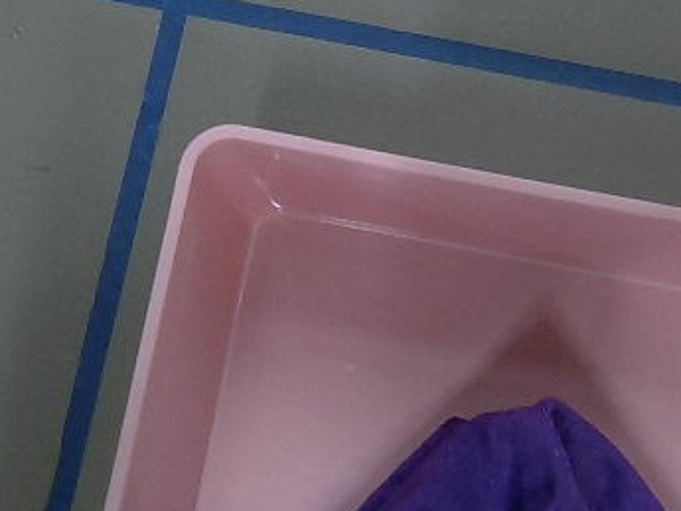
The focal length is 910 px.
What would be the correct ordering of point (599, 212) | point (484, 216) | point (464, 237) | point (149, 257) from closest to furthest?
point (599, 212)
point (484, 216)
point (464, 237)
point (149, 257)

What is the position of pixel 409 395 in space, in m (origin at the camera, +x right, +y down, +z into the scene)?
(0.027, 0.054, 0.354)

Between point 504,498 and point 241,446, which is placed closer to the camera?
point 504,498

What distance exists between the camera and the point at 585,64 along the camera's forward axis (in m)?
0.368

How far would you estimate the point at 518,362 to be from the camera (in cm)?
35.4

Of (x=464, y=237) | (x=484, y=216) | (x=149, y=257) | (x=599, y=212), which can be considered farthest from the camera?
(x=149, y=257)

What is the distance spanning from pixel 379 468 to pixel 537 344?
0.077m

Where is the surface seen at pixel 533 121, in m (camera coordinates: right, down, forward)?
(0.079, -0.055, 0.366)

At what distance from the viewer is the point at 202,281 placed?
0.973 ft

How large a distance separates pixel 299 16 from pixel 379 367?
0.482 feet

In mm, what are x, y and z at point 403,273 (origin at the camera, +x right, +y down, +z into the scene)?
(25, 7, 357)

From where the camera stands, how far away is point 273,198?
0.342 meters

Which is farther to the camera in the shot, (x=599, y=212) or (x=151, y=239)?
(x=151, y=239)

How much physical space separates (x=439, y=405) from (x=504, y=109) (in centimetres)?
12.1

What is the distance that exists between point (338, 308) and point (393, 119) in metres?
0.080

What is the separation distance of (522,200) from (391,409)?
11.9 centimetres

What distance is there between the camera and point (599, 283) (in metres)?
0.356

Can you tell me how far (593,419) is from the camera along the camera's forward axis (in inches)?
13.86

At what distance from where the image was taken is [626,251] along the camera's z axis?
0.312 meters

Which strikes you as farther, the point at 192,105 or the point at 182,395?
the point at 192,105

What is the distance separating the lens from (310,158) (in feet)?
0.884

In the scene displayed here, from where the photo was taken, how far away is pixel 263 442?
354 millimetres
